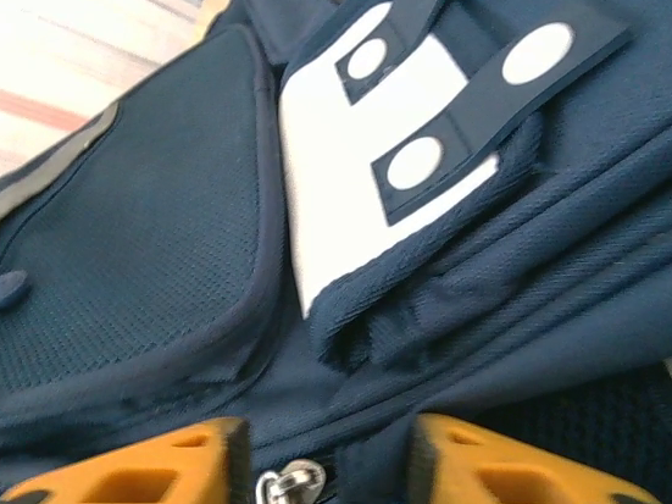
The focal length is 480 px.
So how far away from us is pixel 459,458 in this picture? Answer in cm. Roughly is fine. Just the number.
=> 7
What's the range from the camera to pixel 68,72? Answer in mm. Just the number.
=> 623
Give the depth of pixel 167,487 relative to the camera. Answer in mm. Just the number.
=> 71
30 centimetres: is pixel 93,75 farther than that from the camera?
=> yes
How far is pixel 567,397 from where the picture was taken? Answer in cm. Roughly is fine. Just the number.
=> 9
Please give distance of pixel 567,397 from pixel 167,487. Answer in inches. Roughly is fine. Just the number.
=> 3
